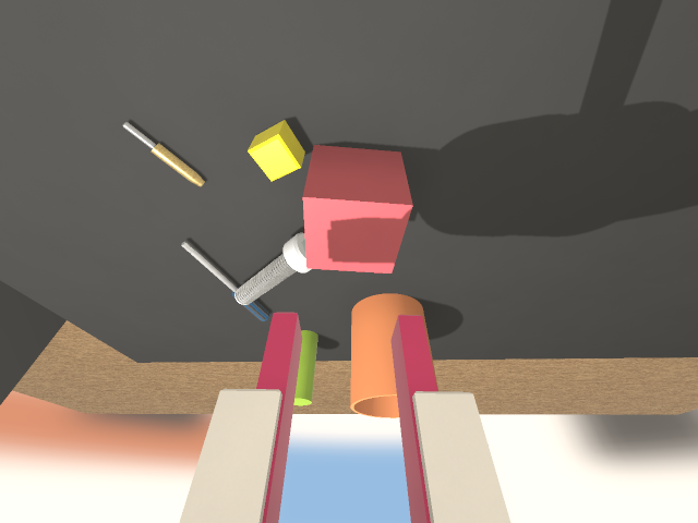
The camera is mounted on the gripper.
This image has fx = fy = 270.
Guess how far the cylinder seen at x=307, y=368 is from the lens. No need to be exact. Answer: That's 336 mm.
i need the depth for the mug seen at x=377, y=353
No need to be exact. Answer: Its depth is about 259 mm.
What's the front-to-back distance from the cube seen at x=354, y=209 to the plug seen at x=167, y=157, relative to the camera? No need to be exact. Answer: Looks like 33 mm.
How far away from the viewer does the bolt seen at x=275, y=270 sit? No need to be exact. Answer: Looks like 238 mm.
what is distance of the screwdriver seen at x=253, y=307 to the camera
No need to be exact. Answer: I'd say 305 mm.
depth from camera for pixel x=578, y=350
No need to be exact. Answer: Roughly 401 mm from the viewpoint.
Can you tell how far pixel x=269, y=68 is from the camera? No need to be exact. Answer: Close to 146 mm.
